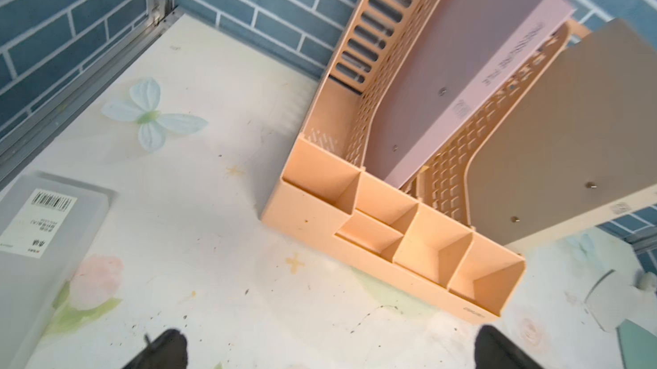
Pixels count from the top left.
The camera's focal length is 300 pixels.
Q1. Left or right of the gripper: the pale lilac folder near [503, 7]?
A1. Pretty sure it's right.

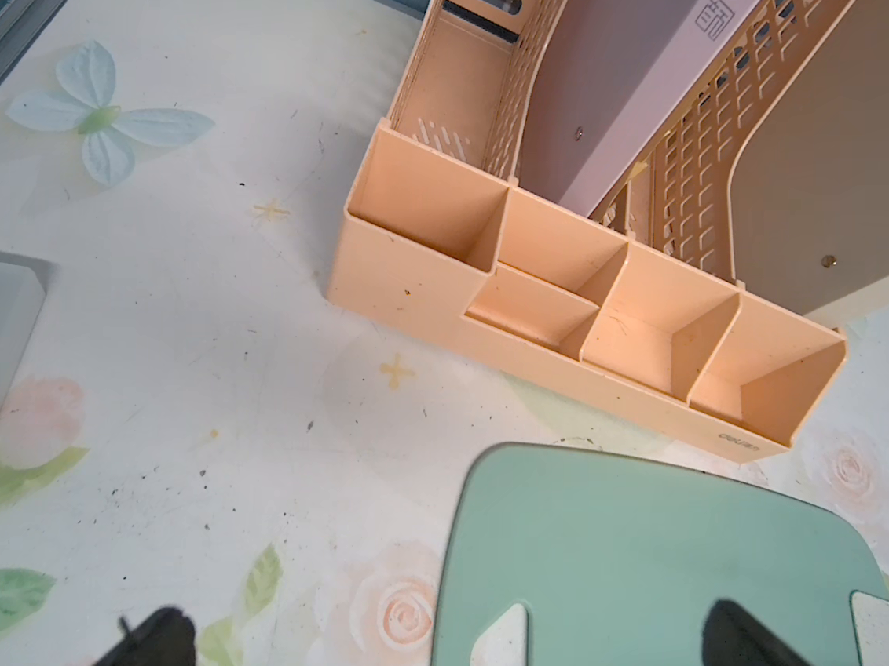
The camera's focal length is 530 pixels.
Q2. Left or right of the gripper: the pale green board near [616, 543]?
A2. Pretty sure it's right.

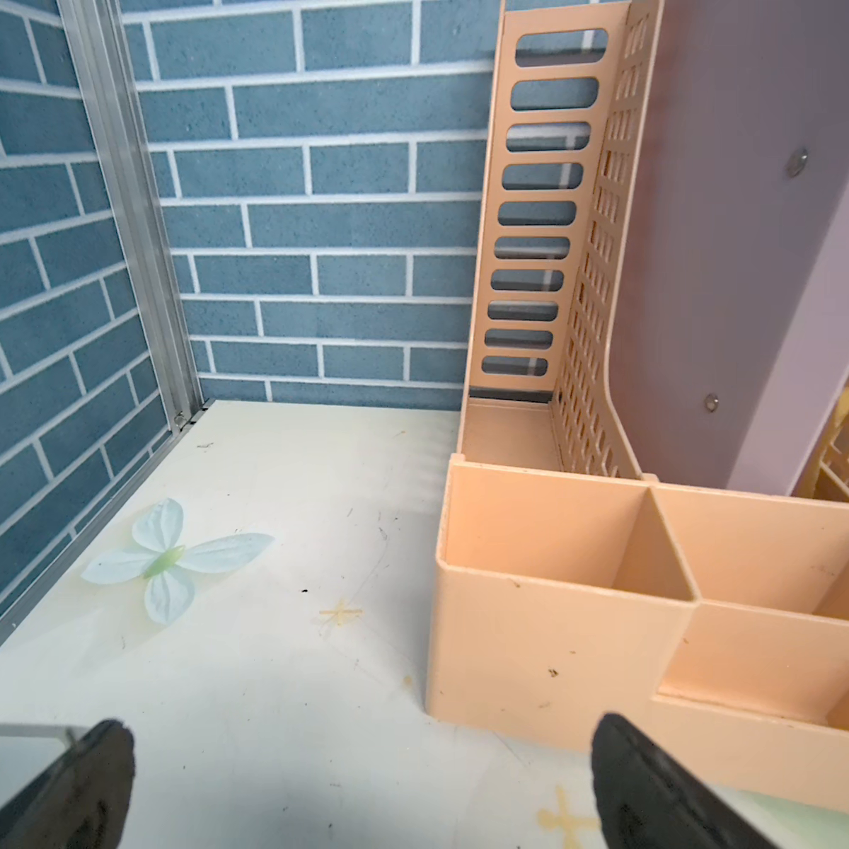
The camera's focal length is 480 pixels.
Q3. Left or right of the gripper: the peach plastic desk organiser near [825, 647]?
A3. Pretty sure it's right.

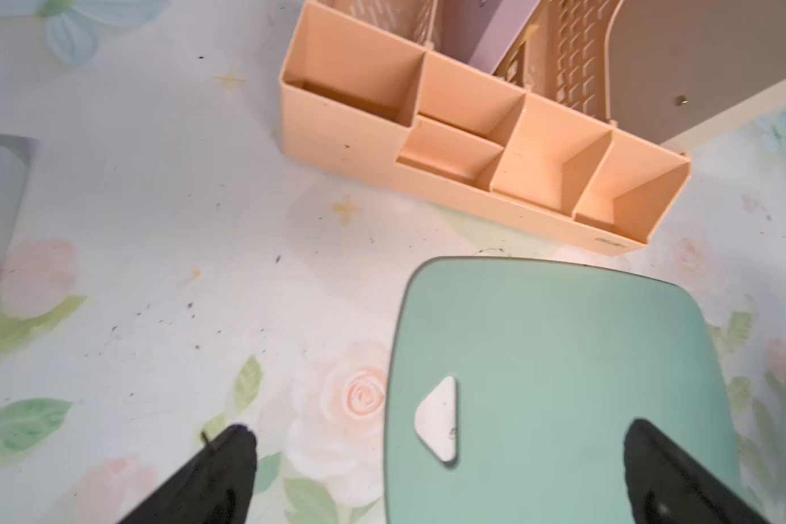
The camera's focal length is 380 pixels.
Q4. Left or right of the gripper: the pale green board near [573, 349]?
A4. Pretty sure it's right.

